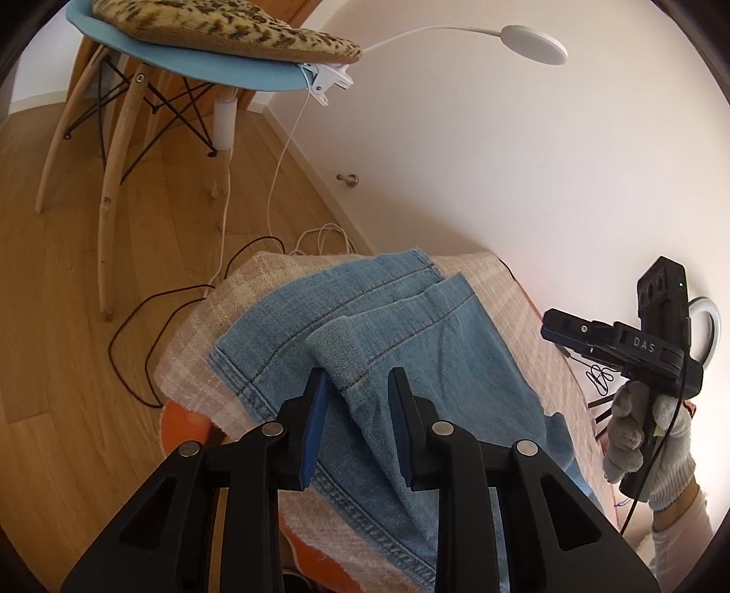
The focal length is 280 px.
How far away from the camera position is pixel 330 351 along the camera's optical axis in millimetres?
137

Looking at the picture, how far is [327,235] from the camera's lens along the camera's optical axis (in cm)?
86.5

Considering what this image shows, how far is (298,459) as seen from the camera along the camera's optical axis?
0.221 ft

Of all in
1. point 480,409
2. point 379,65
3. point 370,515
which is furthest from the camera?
point 379,65

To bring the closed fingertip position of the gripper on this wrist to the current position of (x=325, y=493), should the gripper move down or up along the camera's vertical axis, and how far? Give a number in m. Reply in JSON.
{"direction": "down", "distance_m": 0.061}

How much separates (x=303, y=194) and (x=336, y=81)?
0.582 meters

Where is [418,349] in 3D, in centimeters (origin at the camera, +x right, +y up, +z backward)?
(3.8, -3.1, -18.1)

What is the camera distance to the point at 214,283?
519 mm

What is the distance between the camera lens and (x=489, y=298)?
362 mm

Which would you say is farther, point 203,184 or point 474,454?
point 203,184

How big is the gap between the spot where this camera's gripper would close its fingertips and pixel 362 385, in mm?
8

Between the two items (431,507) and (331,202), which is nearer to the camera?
(431,507)

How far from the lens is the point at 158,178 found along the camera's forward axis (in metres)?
0.545

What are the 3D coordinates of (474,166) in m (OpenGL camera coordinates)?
(0.300, 0.356, -0.633)

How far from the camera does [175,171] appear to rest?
591 mm

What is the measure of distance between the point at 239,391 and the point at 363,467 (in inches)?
2.95

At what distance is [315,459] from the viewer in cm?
8.0

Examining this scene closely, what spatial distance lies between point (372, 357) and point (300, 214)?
78.0 cm

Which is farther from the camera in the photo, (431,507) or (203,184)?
(203,184)

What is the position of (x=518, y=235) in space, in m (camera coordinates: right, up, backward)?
(0.391, 0.167, -0.603)

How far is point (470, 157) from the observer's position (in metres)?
0.632

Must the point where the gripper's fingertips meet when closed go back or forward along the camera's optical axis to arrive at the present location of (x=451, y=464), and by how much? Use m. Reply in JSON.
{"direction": "back", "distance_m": 0.065}

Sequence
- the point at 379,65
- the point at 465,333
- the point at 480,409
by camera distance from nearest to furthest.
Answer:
the point at 480,409 < the point at 465,333 < the point at 379,65

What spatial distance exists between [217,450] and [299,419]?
0.029 meters

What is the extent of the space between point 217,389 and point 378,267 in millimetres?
152

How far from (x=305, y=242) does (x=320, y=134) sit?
499 millimetres

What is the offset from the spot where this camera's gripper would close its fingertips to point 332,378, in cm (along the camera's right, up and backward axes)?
(-1.3, -0.2, 0.0)
